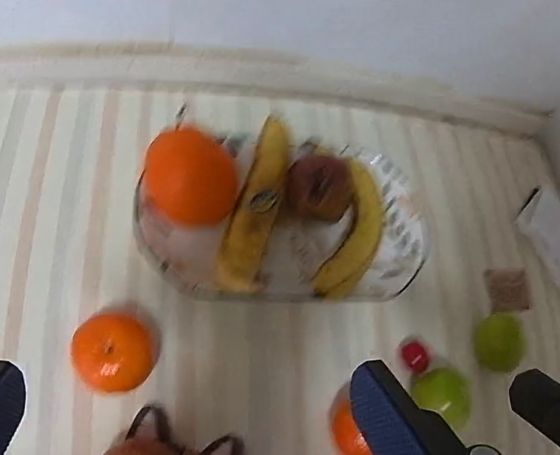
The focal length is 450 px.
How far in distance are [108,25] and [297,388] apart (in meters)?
0.384

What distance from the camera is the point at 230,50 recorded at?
1.463 feet

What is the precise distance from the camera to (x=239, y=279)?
33.8 centimetres

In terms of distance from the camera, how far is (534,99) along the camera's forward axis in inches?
21.96

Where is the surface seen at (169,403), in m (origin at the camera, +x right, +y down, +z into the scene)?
(-0.084, 0.140, 0.326)

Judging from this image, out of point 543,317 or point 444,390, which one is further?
point 543,317

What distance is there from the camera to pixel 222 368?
1.150 feet

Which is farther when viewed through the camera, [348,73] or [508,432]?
[348,73]

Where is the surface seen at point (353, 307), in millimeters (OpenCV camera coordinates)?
(70, 73, 408)

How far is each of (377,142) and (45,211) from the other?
36.6cm

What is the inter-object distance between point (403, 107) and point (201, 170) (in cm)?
31.8

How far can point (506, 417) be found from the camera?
406 millimetres

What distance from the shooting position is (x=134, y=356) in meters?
0.295

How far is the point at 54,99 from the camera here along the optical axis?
1.371 ft

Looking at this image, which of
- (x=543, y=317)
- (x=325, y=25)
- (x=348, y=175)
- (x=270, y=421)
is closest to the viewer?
(x=270, y=421)

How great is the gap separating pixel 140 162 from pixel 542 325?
497mm

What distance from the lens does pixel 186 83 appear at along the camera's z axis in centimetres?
46.2

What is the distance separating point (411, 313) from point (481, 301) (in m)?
0.101

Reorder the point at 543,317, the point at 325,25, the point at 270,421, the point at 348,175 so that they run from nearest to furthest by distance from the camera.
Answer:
the point at 270,421 < the point at 348,175 < the point at 325,25 < the point at 543,317

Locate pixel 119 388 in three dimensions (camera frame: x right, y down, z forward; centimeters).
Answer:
(-11.2, 11.7, 29.0)

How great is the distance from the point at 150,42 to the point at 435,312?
39.8cm

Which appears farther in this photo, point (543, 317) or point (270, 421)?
point (543, 317)

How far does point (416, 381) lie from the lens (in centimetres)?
38.5
